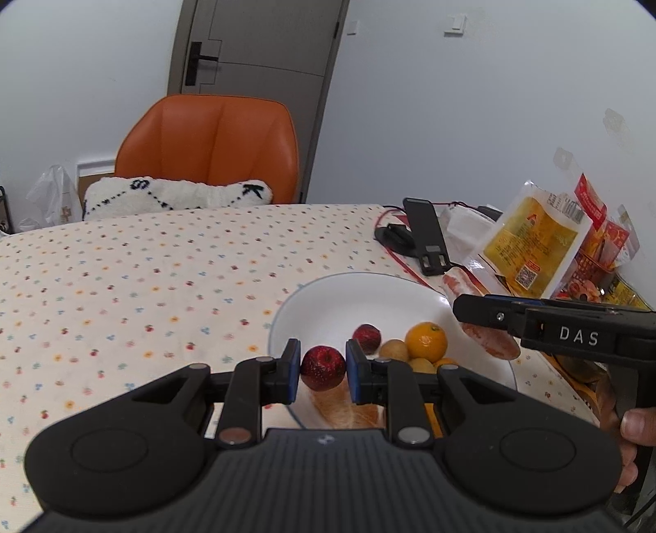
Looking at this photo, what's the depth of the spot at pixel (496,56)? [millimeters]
approx. 677 mm
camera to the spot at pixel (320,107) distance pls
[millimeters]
approx. 1583 mm
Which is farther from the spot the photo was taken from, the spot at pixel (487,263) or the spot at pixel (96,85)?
the spot at pixel (96,85)
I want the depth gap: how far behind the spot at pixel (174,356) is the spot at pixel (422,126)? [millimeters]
approx. 813 mm
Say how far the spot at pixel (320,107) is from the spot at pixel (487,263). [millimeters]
approx. 1532 mm
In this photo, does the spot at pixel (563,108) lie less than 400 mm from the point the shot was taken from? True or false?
false
